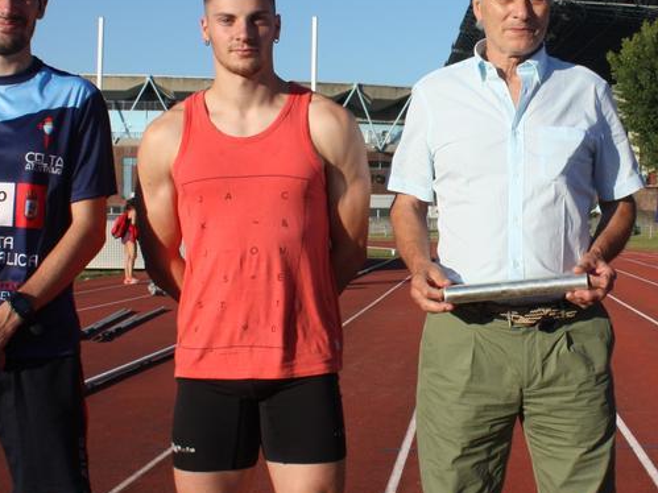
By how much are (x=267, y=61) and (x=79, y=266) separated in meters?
0.76

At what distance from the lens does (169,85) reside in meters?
56.1

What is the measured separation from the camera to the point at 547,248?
9.11 ft

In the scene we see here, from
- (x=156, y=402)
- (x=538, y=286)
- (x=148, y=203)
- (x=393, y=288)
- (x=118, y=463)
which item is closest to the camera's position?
(x=538, y=286)

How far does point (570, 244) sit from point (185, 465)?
46.8 inches

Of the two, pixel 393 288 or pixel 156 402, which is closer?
pixel 156 402

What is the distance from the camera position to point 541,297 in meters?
2.62

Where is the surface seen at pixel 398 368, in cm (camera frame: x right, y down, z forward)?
(67, 114, 991)

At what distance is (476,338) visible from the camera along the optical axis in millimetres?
2802

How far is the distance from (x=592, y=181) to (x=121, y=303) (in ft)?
50.9

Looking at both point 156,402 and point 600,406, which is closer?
point 600,406

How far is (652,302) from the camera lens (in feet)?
55.4

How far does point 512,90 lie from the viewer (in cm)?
291

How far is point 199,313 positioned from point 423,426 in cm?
68

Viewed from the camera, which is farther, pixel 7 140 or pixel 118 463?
pixel 118 463

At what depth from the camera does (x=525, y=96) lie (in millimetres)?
2859

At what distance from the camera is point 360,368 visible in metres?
9.94

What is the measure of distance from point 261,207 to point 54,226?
575mm

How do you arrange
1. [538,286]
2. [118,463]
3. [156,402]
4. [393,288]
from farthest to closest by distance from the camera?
[393,288], [156,402], [118,463], [538,286]

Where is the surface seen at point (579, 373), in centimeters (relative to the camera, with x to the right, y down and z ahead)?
(67, 34, 274)

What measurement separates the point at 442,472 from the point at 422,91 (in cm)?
108

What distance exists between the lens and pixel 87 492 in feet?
9.57

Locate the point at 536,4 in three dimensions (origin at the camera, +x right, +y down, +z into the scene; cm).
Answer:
(58, -68, 287)
